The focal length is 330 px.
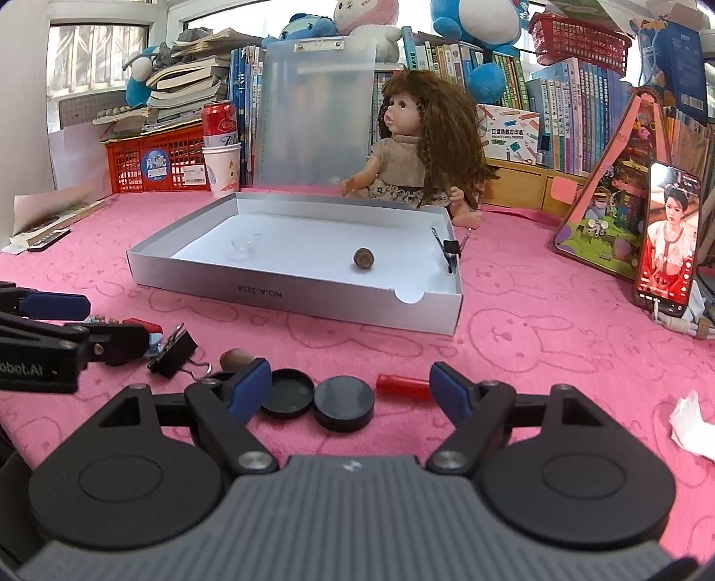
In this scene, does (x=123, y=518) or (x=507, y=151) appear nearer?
(x=123, y=518)

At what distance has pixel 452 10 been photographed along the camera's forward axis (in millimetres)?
440

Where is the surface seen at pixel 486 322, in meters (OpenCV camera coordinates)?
(0.108, 0.030, 0.255)

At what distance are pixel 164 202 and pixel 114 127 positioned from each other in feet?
1.14

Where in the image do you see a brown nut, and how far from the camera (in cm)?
(363,258), 31.5 cm

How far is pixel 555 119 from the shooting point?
18.15 inches

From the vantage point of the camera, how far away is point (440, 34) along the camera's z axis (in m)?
0.48

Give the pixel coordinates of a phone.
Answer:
(668, 238)

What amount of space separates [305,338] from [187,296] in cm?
12.1

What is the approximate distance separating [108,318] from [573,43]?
2.670 feet

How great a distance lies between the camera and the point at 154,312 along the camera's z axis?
249mm

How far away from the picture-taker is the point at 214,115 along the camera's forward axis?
50.1 cm

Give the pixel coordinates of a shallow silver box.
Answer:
(286, 292)

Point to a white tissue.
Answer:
(692, 424)

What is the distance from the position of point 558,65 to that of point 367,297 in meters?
0.59

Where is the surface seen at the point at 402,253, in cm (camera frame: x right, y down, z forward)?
(5.3, -3.4, 35.8)

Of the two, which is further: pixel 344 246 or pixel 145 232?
pixel 145 232

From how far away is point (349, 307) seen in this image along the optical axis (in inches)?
9.46

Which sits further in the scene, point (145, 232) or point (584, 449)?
point (145, 232)

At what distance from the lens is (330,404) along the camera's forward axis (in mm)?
170

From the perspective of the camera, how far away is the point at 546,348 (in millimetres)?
224

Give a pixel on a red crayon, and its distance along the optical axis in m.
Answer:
[402,385], 0.185 m
